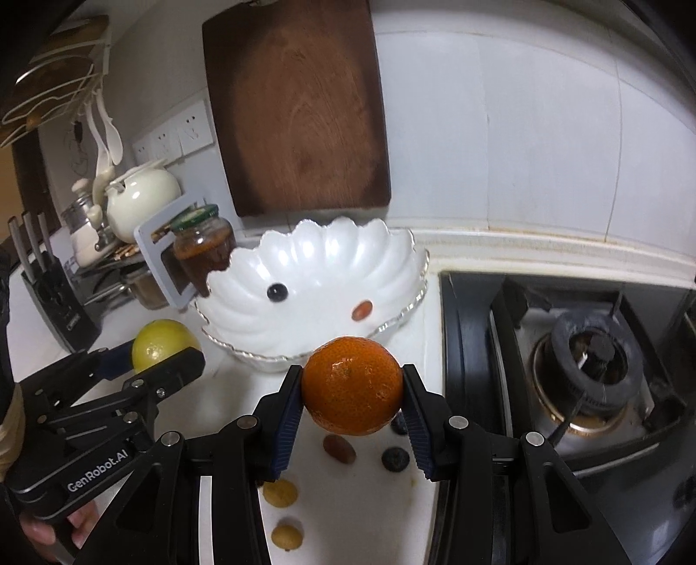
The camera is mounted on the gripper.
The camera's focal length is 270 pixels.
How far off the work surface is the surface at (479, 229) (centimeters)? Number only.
4.4
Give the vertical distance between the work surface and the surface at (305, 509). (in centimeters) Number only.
0.0
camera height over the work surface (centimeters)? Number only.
22.1
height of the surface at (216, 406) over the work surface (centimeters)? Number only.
0.0
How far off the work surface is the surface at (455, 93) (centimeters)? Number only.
25.5
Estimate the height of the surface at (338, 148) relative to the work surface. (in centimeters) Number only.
18.4
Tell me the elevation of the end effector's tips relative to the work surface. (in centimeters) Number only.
11.3
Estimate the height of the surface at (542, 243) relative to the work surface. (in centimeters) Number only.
3.5
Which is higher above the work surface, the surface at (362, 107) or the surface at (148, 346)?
surface at (362, 107)
